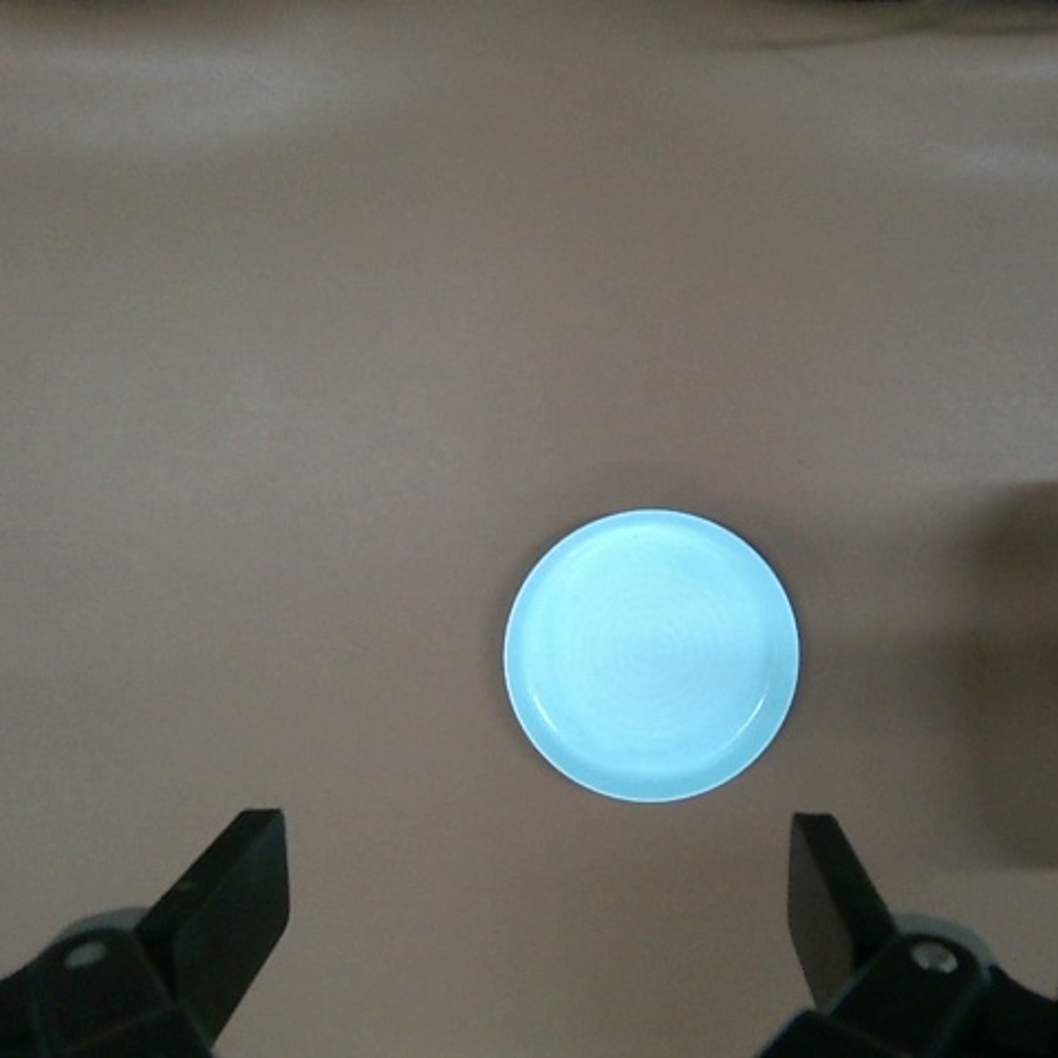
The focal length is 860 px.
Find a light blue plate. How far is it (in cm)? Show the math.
Location: (651, 657)
Edge pixels: (503, 655), (799, 655)
Size in pixels = 799 − 503 = 296 px
Real size ≈ 18.7 cm
Distance = focal length × real size ÷ size in pixels = 860 × 18.7 ÷ 296 = 54.3 cm
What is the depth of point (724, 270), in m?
0.546
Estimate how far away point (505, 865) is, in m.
0.566
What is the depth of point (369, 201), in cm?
54.4
